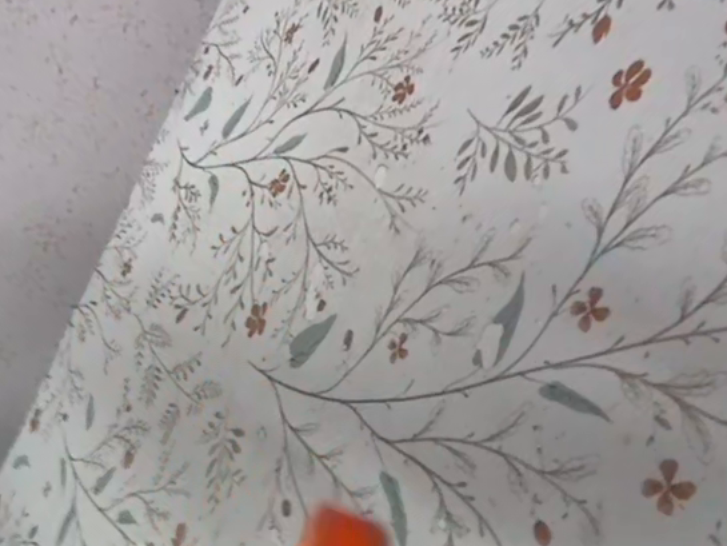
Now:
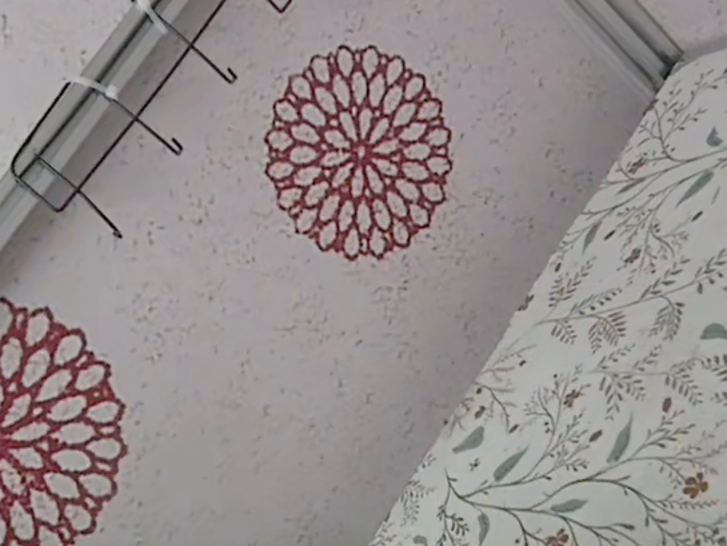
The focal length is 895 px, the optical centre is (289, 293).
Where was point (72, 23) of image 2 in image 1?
out of view
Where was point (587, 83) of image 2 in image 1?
out of view
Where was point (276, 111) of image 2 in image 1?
out of view
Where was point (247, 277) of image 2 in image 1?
out of view
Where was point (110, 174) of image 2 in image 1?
out of view
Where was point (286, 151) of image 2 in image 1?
out of view
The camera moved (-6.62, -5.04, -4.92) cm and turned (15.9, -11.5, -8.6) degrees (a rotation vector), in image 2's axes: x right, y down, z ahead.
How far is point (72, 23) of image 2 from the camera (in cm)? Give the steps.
Match in image 1: out of view, so can't triangulate
Depth by eye: about 69.6 cm
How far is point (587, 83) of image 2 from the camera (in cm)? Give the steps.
Match in image 1: out of view, so can't triangulate
Depth by eye: about 82.9 cm
